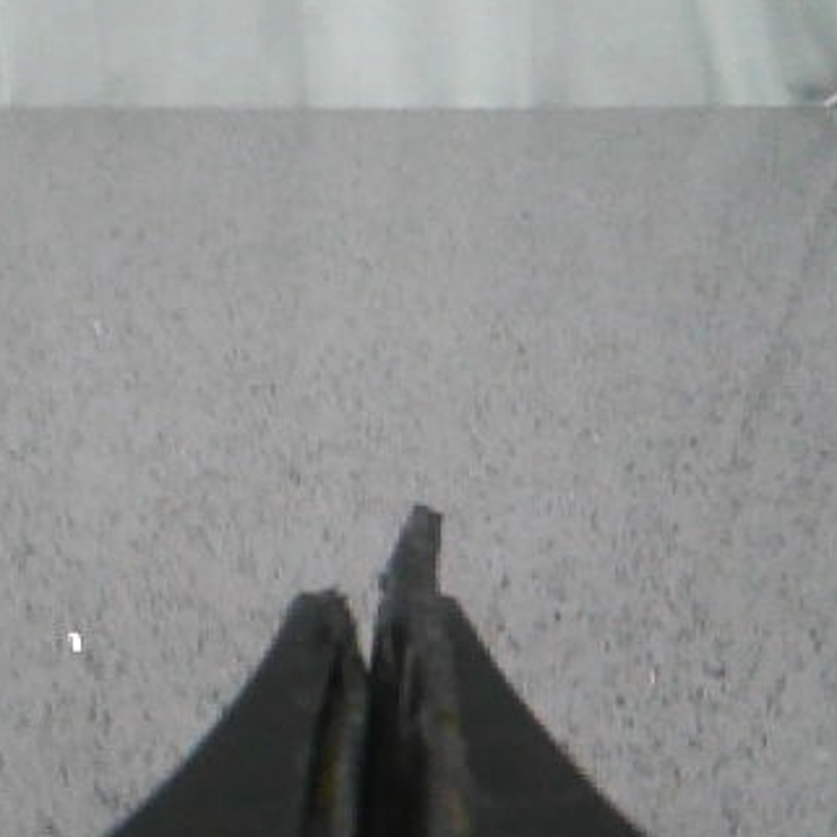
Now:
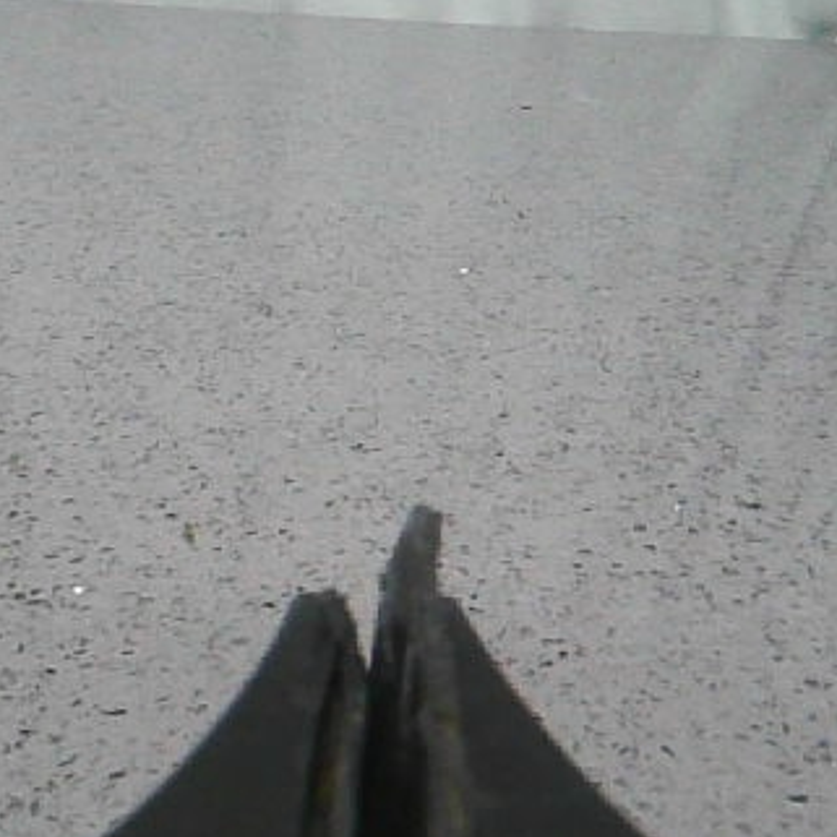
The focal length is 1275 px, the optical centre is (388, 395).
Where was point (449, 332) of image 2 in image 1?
[456, 489]
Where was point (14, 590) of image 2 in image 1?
[97, 790]
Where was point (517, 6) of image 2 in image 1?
[519, 87]
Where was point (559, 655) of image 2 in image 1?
hidden
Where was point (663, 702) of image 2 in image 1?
out of view
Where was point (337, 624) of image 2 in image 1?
on the gripper
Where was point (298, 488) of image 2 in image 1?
hidden
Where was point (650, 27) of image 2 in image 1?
[647, 99]
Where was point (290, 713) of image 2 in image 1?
on the gripper
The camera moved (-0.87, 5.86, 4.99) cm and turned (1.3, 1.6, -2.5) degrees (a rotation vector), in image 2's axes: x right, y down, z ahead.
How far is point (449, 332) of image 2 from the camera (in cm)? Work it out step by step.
In image 1: (456, 489)
Lens distortion: small
Corrected for the turn = (456, 489) rotated by (-1.3, -1.6, 2.5) degrees = (416, 520)
Disparity in y = 520 − 332 = 188 px
Pixels from centre = 520 − 395 = 125 px
Depth = (focal length × move down − pixels from centre × move ahead) ÷ disparity = (1275 × 5.86 − 125 × 4.99) ÷ 188 = (7471.5 − 623.75) ÷ 188 = 6847.75 ÷ 188 = 36.4 cm
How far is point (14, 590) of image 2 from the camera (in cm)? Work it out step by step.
In image 1: (97, 790)
Lens distortion: small
Corrected for the turn = (97, 790) rotated by (-1.3, -1.6, 2.5) degrees = (39, 811)
Disparity in y = 811 − 590 = 221 px
Pixels from centre = 811 − 395 = 416 px
Depth = (focal length × move down − pixels from centre × move ahead) ÷ disparity = (1275 × 5.86 − 416 × 4.99) ÷ 221 = (7471.5 − 2075.84) ÷ 221 = 5395.66 ÷ 221 = 24.4 cm
